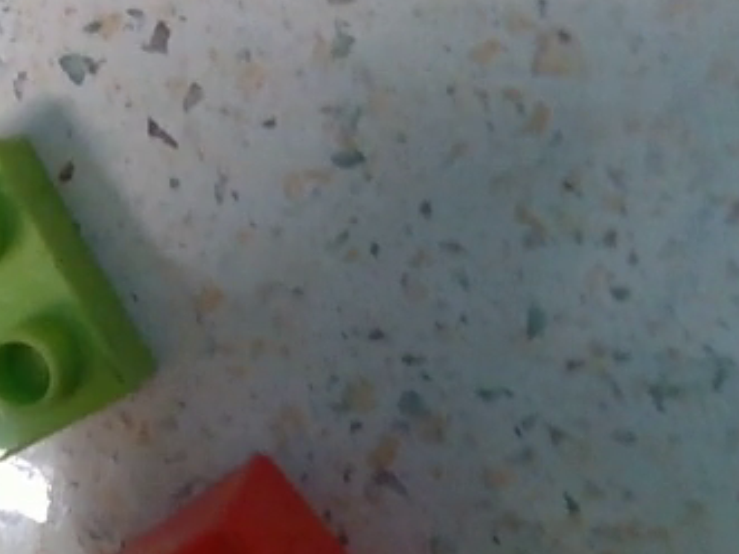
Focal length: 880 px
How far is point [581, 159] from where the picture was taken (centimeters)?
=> 9.3 cm
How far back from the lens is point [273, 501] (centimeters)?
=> 9.2 cm
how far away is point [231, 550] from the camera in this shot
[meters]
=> 0.079 m
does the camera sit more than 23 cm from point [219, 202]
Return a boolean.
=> False
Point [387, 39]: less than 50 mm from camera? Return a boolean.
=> False
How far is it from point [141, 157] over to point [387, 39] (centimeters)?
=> 2.9 cm
